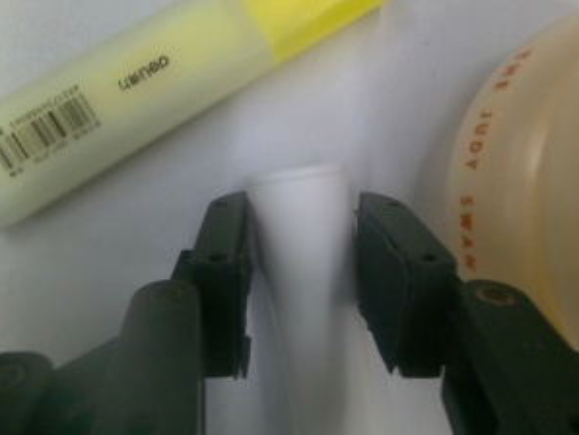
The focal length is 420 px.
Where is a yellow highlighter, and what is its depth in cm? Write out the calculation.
Location: (18, 154)
Edges: (139, 24), (190, 115)
Span in pixels = sqrt((190 - 139)^2 + (115 - 24)^2) = 104 px
True span: about 2.3 cm
Depth = focal length * true span / span in pixels = 420 * 2.3 / 104 = 9.3 cm
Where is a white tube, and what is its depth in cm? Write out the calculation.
Location: (298, 197)
Edges: (274, 312), (355, 299)
Span in pixels = sqrt((355 - 274)^2 + (312 - 299)^2) = 82 px
True span: about 1.8 cm
Depth = focal length * true span / span in pixels = 420 * 1.8 / 82 = 9.2 cm
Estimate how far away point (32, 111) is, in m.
0.092
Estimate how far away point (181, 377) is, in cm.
5.2
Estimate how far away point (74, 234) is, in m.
0.109
